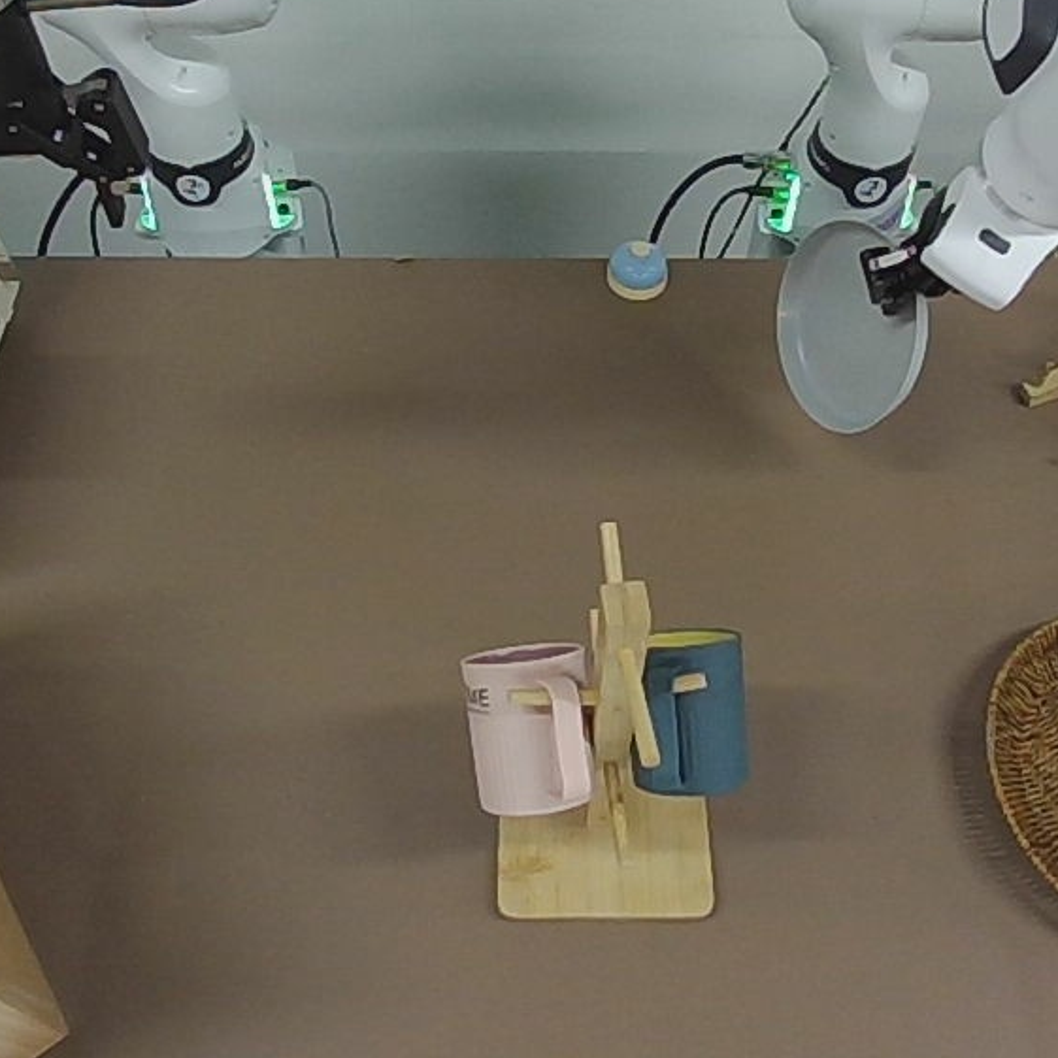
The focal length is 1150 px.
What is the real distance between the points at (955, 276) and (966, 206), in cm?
4.8
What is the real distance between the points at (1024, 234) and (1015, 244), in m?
0.009
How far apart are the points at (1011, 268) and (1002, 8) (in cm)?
16.6
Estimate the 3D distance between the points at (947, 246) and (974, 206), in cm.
3.2
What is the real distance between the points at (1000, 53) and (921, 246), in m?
0.155
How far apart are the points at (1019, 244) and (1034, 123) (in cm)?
9.2
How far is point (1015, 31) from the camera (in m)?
0.721
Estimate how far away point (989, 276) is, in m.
0.773
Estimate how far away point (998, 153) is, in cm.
75.2
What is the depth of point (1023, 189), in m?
0.741
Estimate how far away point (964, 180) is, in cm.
78.4
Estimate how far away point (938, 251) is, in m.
0.775
